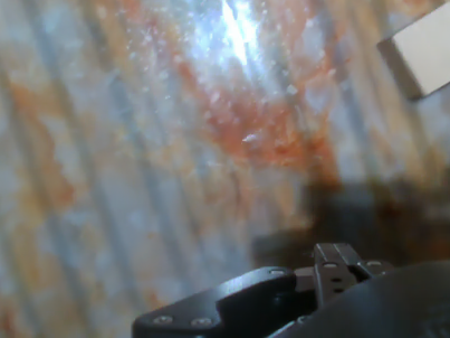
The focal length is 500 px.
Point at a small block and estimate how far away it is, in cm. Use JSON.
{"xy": [432, 53], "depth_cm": 37.0}
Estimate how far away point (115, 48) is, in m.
0.424
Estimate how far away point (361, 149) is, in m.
0.426
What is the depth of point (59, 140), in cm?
43.1
